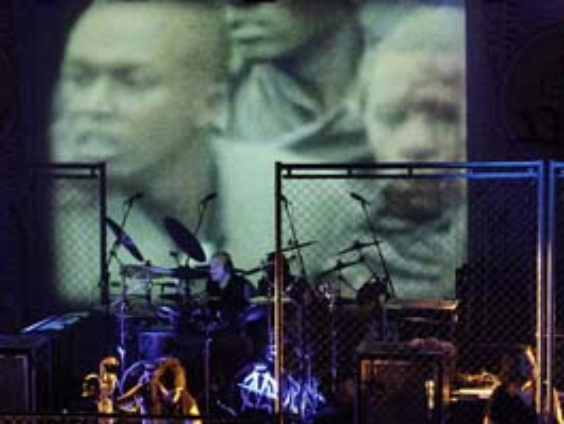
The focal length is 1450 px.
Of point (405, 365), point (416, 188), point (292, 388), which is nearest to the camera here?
point (405, 365)

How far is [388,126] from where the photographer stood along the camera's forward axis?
19.7 m

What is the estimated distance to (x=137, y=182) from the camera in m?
20.0

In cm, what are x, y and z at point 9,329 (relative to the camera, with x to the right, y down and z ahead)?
(-374, 162, 1980)

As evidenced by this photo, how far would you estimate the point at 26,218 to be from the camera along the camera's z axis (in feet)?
65.5

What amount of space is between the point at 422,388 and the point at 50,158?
8095mm

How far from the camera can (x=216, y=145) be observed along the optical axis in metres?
19.9

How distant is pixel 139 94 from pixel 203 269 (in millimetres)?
3361

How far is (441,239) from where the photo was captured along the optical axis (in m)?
19.5

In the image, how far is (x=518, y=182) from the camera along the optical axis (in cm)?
1931

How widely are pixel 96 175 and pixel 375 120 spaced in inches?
153

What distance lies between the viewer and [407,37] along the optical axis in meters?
19.6

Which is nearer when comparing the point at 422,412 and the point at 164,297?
the point at 422,412

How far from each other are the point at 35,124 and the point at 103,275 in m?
2.66

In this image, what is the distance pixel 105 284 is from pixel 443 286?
14.7ft

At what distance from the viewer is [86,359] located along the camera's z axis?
18.9 m

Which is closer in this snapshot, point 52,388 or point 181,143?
point 52,388

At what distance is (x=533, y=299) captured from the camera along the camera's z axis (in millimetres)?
17693

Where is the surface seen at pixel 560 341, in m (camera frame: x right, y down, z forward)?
(3.01, 1.40, 16.23)

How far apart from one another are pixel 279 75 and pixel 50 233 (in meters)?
3.84

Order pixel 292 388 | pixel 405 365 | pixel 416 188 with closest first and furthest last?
pixel 405 365
pixel 292 388
pixel 416 188

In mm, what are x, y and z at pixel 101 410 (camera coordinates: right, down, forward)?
(-1508, 1653, 12112)

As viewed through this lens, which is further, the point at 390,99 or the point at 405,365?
the point at 390,99
